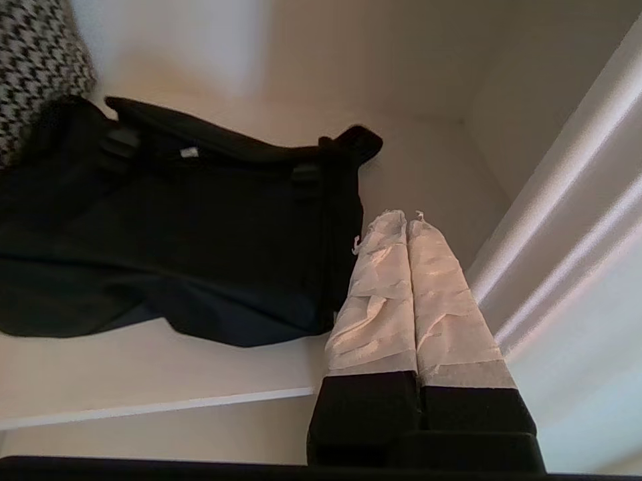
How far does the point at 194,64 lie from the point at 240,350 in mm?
450

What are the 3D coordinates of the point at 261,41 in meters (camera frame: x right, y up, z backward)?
(-0.085, 0.292, -0.648)

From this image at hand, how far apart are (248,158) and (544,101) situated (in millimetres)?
447

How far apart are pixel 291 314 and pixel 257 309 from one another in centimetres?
2.8

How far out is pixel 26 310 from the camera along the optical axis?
1.226 ft

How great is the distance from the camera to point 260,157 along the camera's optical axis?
0.489m

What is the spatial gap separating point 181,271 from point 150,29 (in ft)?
1.414

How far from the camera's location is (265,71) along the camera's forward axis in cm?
68.1

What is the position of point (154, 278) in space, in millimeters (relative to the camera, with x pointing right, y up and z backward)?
(-129, -30, -353)

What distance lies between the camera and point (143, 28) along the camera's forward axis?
615 mm

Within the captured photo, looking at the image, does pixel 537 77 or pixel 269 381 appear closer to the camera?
pixel 269 381

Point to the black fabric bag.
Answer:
(154, 241)

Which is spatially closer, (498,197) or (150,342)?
(150,342)

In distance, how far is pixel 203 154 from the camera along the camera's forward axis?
48.7 centimetres

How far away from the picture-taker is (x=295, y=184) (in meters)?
0.476

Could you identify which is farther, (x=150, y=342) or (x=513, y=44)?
(x=513, y=44)

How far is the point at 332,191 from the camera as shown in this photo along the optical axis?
479 mm

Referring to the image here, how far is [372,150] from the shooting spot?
677 mm
